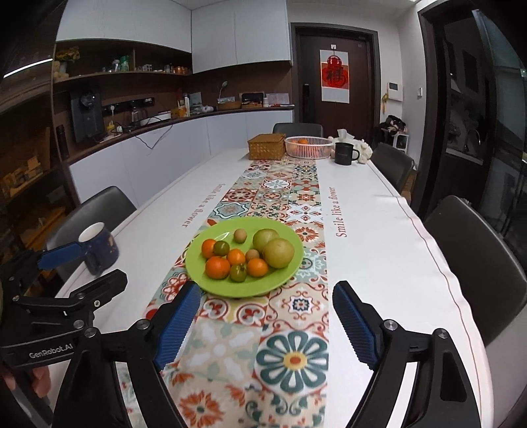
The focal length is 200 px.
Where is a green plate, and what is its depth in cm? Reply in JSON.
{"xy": [226, 287], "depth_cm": 30.4}
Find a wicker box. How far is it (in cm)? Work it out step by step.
Position in the image: (266, 146)
Endpoints: (248, 146), (284, 146)
Apparent span = 284 - 248 = 36 px
Real span: about 17.2 cm
Depth = focal length * real span / apparent span = 200 * 17.2 / 36 = 95.6 cm
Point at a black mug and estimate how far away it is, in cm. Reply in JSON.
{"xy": [345, 150], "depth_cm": 82.5}
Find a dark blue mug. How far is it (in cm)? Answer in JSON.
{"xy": [97, 249], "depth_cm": 32.7}
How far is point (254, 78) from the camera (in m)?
1.793
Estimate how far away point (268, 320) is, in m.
0.269
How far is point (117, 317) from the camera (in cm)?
25.9
